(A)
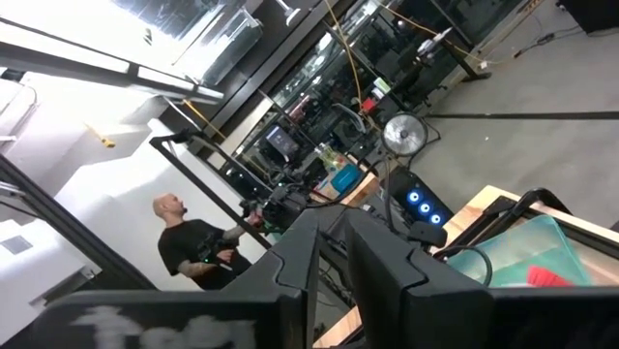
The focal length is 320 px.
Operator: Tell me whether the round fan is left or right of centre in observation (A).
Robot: Right
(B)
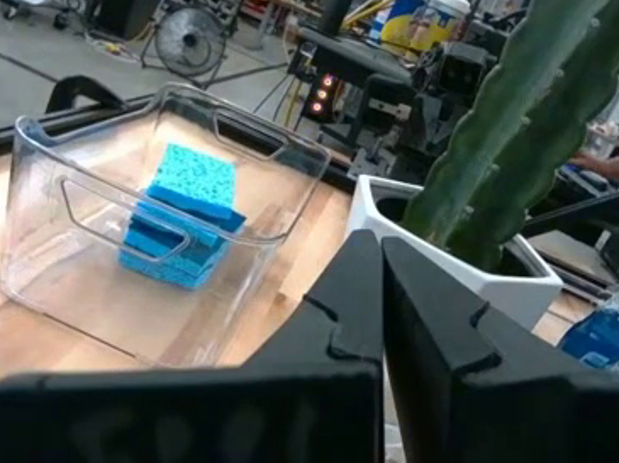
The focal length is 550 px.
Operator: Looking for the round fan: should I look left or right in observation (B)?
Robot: Left
